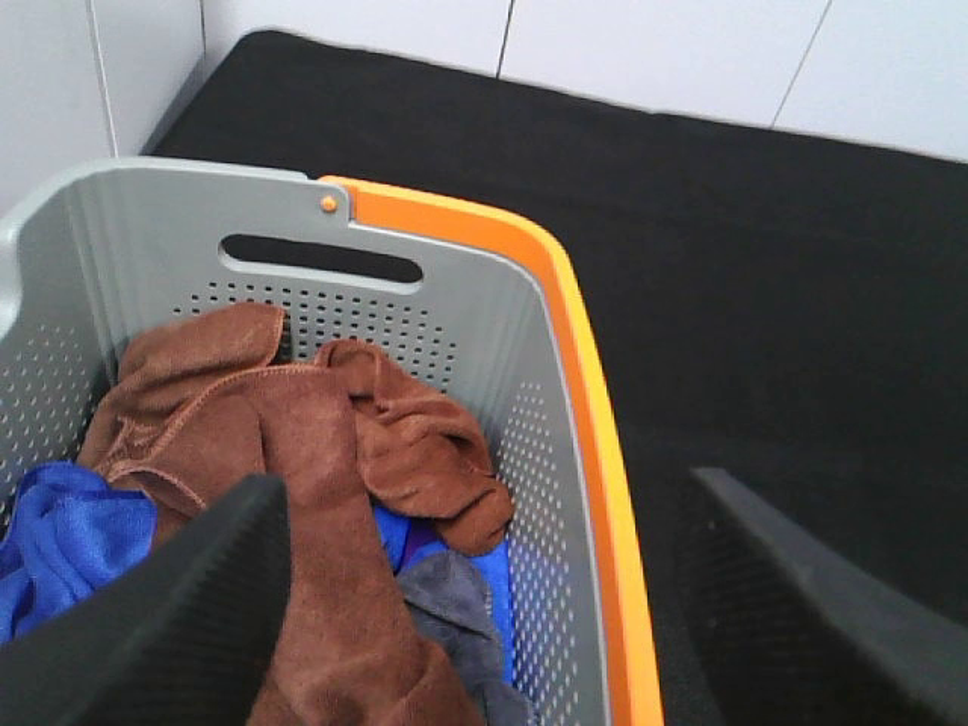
Tell me the name of whichever is farther from the gripper's fingertips, the rust-brown towel near (200, 415) or the grey basket near (112, 253). the grey basket
Regarding the picture, is the rust-brown towel near (200, 415) down or up from the blue cloth near (79, 530)? up
Image-frame direction for moving the blue cloth near (79, 530) into line with the gripper: left or right? right
